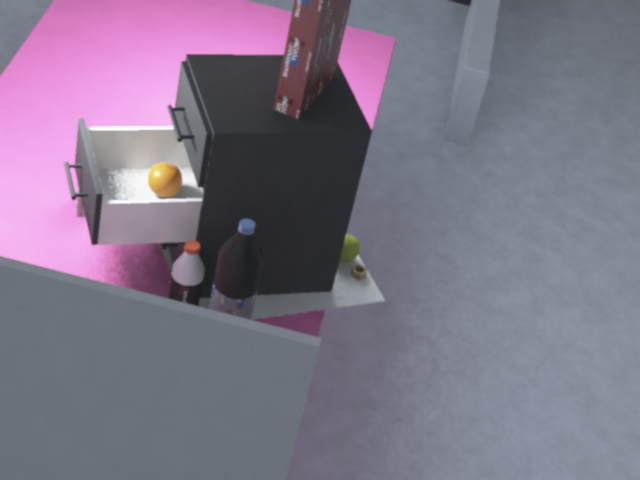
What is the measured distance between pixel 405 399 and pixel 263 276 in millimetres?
955

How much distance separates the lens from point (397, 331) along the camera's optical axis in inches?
153.72

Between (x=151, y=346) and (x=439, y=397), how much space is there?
1.745 meters

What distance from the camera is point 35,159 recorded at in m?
3.139

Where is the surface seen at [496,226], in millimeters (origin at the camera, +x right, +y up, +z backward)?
(566, 43, -4379)

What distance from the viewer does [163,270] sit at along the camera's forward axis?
115.13 inches

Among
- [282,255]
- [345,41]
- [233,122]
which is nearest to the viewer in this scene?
[233,122]

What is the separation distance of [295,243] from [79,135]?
0.498m

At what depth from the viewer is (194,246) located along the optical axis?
269.4cm

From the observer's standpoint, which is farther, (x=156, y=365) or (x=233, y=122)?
(x=233, y=122)

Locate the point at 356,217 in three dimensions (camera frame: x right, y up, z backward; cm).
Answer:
(11.5, 7.1, -428.1)

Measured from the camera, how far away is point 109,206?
266.5cm

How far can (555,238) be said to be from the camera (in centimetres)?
438.7

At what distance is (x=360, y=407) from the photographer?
3.644 m

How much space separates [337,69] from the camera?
286.0 cm

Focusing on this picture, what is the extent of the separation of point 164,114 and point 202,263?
0.746 metres

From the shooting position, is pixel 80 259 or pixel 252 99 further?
pixel 80 259

